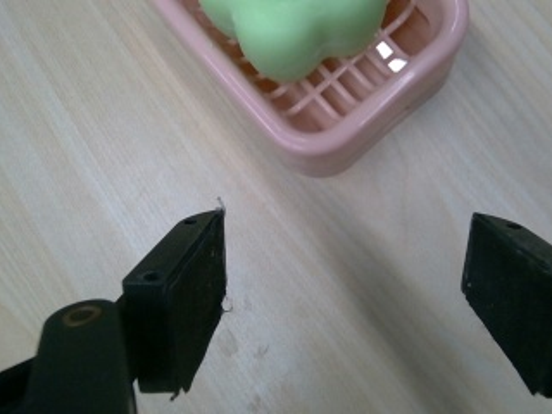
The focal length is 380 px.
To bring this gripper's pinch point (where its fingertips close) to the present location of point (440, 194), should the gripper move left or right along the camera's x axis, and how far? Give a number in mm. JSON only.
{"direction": "right", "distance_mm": 48}

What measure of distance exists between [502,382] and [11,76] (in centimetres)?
25.8

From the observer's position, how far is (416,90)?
128 mm

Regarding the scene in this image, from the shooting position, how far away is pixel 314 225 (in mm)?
156

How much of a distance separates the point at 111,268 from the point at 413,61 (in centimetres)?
15.0

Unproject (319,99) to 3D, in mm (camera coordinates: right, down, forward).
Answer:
(17, -42, 144)

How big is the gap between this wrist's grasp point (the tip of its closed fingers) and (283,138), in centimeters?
3.7

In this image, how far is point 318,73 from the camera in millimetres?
148

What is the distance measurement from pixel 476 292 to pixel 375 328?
0.231ft

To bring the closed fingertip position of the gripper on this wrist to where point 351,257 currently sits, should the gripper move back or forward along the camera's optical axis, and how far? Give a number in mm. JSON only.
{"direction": "forward", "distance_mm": 41}

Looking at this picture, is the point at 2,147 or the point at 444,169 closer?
the point at 444,169

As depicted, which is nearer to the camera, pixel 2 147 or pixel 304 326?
pixel 304 326

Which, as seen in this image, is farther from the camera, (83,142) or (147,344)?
(83,142)

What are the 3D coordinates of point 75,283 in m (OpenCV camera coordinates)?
(-0.090, 0.035, 0.176)

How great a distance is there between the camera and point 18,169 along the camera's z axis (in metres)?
0.19

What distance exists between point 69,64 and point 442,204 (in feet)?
0.60

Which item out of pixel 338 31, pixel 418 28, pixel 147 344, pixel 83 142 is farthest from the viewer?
pixel 83 142

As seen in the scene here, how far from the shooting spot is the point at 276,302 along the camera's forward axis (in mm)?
157

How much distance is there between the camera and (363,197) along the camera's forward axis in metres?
0.15

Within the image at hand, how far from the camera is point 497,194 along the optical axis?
142 mm

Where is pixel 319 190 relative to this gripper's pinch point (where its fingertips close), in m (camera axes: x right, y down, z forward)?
(0.000, -0.013, 0.046)

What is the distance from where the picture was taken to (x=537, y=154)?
14.0 cm

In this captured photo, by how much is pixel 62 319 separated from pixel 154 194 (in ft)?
0.37

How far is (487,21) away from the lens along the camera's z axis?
0.15 metres

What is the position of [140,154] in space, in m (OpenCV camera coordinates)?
(-0.061, -0.024, 0.176)

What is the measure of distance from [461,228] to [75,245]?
168 mm

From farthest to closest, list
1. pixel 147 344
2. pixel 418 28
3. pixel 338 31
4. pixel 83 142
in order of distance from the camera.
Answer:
pixel 83 142
pixel 418 28
pixel 338 31
pixel 147 344
